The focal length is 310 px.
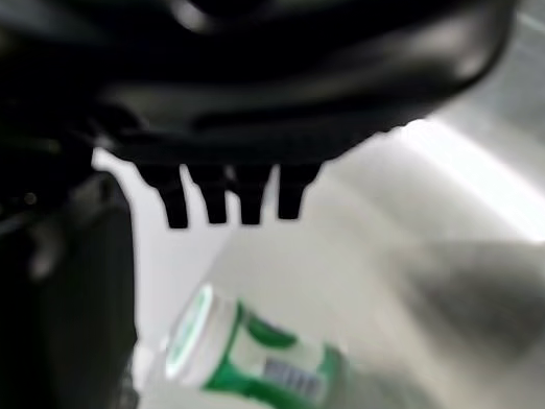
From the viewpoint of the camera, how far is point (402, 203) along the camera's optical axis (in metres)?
0.219

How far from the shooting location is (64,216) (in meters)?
0.058

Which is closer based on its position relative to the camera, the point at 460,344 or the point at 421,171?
the point at 460,344

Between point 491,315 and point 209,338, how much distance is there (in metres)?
0.126

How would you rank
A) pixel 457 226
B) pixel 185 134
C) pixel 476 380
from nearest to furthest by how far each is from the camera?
pixel 185 134 → pixel 476 380 → pixel 457 226

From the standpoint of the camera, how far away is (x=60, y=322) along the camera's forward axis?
0.057 metres

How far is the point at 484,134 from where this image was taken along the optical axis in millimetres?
188

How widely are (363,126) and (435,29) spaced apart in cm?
1.8

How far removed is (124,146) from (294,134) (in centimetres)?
3.8

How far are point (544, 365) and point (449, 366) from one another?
0.035m

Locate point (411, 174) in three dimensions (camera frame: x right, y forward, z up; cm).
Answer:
(9.5, 22.7, 2.0)

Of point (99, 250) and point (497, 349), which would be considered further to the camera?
point (497, 349)

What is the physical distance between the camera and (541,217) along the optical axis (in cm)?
14.3

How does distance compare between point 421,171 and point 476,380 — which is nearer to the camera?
point 476,380

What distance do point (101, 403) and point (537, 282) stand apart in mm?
160

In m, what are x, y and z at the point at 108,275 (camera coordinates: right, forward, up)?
(-0.038, 0.070, -0.017)

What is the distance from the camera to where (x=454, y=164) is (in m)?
0.197

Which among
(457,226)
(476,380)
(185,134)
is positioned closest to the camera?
(185,134)

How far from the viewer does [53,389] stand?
57mm

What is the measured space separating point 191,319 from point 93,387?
94mm

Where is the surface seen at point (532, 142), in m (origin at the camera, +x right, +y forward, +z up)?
(0.123, 0.161, 0.029)

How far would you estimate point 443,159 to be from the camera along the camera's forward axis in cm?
20.8

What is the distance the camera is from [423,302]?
0.553ft
